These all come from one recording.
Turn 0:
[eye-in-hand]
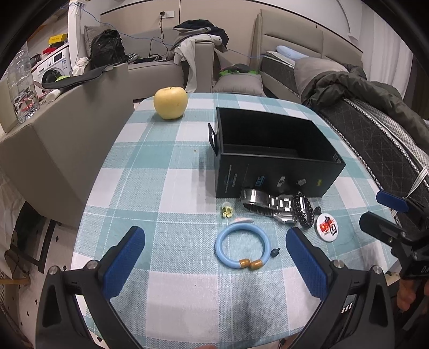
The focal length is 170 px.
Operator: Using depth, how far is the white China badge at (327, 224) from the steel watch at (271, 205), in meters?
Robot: The distance is about 0.093 meters.
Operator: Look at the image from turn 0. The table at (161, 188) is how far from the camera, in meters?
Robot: Close to 0.216 meters.
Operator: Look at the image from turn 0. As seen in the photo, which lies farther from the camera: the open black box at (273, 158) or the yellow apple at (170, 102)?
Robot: The yellow apple is deeper.
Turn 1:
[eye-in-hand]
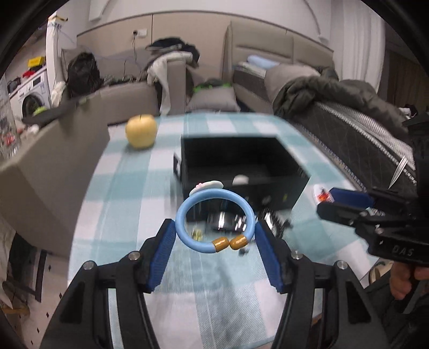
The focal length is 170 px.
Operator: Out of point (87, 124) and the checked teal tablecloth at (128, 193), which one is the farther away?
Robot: It's point (87, 124).
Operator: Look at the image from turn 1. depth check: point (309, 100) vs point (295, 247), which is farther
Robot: It would be point (309, 100).
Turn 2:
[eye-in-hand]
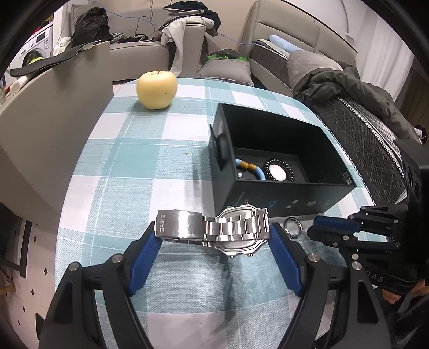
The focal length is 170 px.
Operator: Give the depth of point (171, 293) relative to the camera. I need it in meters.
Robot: Close to 0.121 meters.
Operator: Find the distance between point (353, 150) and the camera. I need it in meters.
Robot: 0.519 meters or so.
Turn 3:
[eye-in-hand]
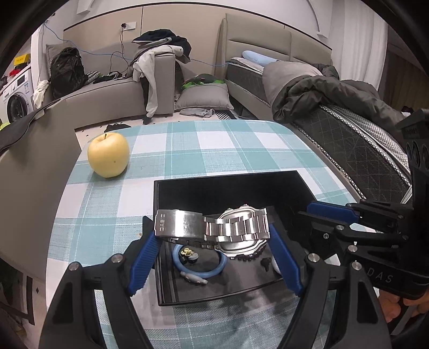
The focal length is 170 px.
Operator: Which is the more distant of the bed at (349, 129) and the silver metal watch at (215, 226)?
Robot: The bed is further away.
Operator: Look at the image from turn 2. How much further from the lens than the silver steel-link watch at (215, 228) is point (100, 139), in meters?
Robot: Looks like 0.092 meters.
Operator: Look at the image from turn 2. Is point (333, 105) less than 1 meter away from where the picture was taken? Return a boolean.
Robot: true
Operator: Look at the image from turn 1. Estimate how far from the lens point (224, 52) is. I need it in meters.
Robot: I'd estimate 1.495 meters.
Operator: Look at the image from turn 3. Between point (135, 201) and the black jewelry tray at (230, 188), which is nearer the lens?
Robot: It's the black jewelry tray at (230, 188).
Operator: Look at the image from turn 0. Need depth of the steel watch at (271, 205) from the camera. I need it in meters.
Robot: Approximately 0.188 meters.
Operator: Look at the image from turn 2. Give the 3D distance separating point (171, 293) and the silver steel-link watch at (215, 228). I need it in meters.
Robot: Best guess: 0.078 meters.
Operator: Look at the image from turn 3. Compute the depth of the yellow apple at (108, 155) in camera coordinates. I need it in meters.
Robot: Close to 0.208 meters.
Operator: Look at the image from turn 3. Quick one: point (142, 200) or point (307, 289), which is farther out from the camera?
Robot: I'd go with point (142, 200).
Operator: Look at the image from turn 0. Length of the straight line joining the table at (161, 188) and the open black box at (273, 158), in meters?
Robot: 0.148 meters or so.
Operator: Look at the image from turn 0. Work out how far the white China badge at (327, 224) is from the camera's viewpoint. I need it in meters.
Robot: Around 0.183 meters.
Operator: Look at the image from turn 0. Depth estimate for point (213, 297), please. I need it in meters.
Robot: Depth: 0.132 meters.
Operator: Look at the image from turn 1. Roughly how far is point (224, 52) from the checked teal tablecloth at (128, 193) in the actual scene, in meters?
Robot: Best guess: 2.012 meters.
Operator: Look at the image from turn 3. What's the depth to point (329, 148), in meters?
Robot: Looks like 0.586 meters.
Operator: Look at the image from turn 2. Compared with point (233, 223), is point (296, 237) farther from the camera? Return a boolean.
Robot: true
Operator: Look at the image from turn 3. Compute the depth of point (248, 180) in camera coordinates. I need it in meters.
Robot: Close to 0.187 meters.
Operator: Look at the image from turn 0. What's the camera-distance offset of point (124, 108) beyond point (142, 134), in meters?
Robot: That's about 0.082 meters.
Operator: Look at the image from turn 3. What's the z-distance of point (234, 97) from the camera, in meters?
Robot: That's 1.365 meters.
